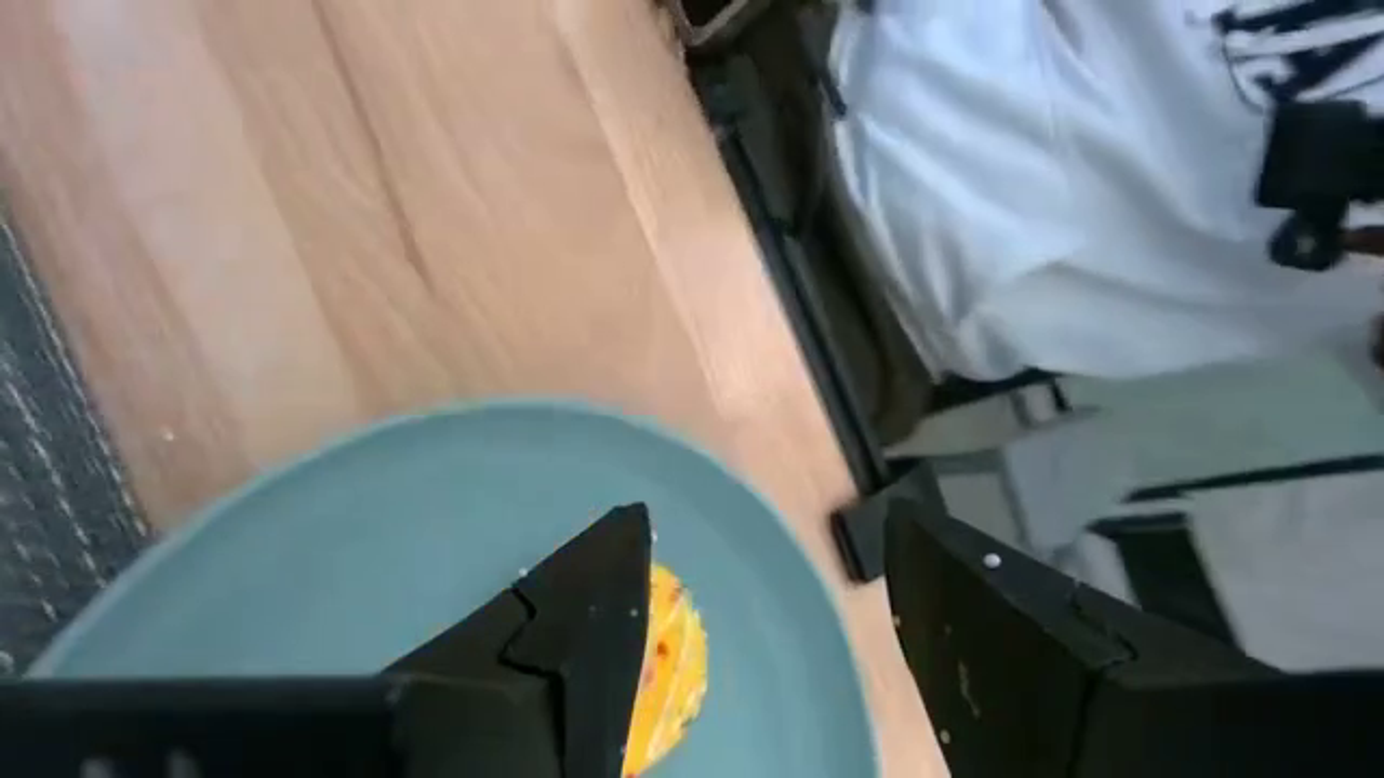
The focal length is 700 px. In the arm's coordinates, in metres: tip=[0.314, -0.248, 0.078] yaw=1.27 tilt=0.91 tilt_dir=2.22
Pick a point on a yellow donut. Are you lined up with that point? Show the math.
Yellow donut: at (675, 616)
Spot straight below the gripper: (547, 565)
Offset right in the image ~ 0.030 m
Offset up in the image ~ -0.012 m
Image right, in the arm's axes = (cos(yaw), sin(yaw)) = (cos(1.27), sin(1.27)) = (0.296, 0.955)
Image up, in the arm's axes = (-sin(yaw), cos(yaw)) = (-0.955, 0.296)
Move = offset right * image right + offset up * image up = 0.030 * (0.296, 0.955) + (-0.012) * (-0.955, 0.296) = (0.020, 0.025) m
Goal = tip + move = (0.314, -0.248) + (0.020, 0.025) = (0.334, -0.223) m
Distance to move = sqrt(0.020**2 + 0.025**2) = 0.032 m
Lined up (within 0.02 m)? 0.032 >= 0.02, so no
